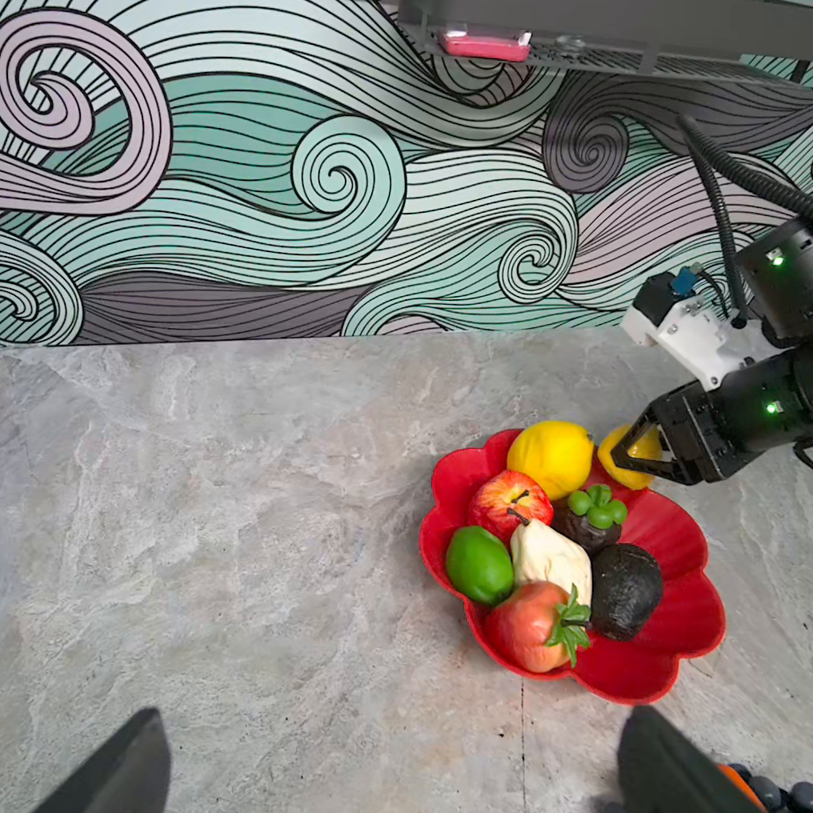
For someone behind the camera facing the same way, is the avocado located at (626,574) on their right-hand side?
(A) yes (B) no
(A) yes
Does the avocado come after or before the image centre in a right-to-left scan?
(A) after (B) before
(B) before
